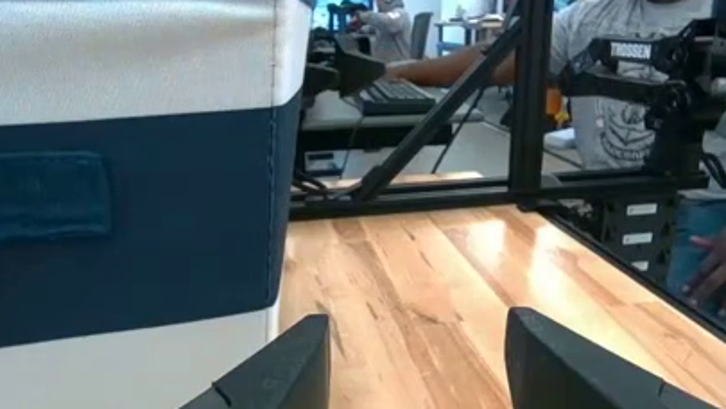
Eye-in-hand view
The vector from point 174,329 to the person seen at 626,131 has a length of thirty-six inches.
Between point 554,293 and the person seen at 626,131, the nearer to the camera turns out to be point 554,293.
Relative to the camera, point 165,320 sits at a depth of seven inches.
